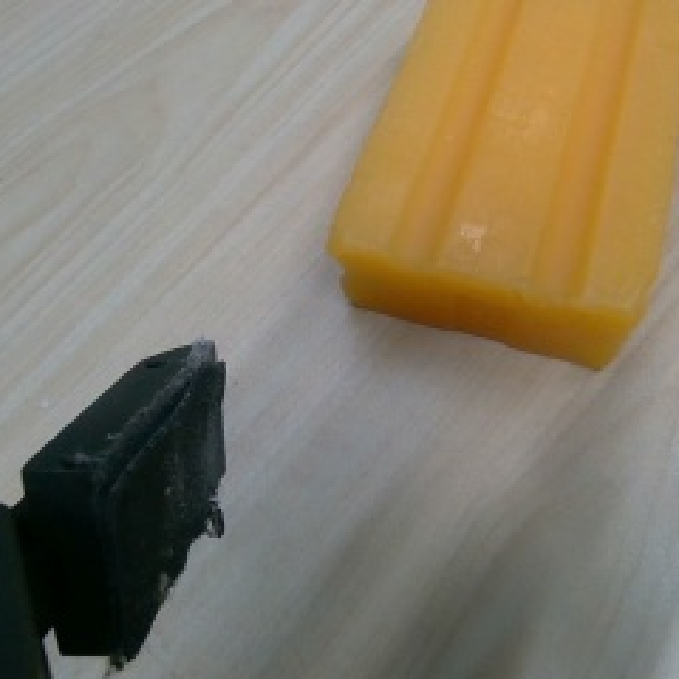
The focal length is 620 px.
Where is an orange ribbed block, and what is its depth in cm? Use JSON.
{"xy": [499, 227], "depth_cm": 13.3}
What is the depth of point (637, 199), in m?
0.134
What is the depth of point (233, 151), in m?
0.186
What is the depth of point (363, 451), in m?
0.146
